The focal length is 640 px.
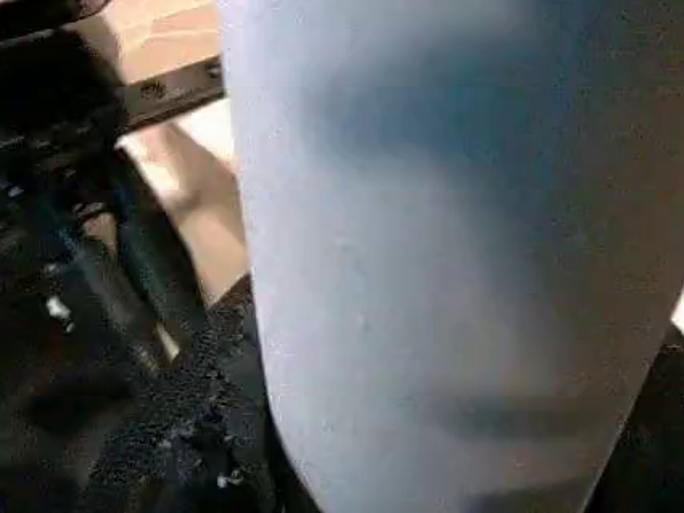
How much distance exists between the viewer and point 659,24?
39mm

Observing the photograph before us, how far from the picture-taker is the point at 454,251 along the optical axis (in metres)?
0.049

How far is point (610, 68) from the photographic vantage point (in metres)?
0.041

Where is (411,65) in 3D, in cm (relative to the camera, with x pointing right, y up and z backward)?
(0.5, 1.3, -4.2)

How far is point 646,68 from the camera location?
41 millimetres

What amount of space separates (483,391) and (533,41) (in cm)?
3.1

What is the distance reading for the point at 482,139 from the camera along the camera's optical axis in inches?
1.73

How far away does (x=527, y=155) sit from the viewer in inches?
1.73

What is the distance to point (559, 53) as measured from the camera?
4.0 centimetres

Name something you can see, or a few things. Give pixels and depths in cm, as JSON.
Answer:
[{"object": "held leg", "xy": [469, 211], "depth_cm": 4.7}]

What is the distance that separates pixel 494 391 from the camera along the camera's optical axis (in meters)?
0.057

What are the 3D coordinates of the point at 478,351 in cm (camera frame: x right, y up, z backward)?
(1.2, -0.8, -5.4)
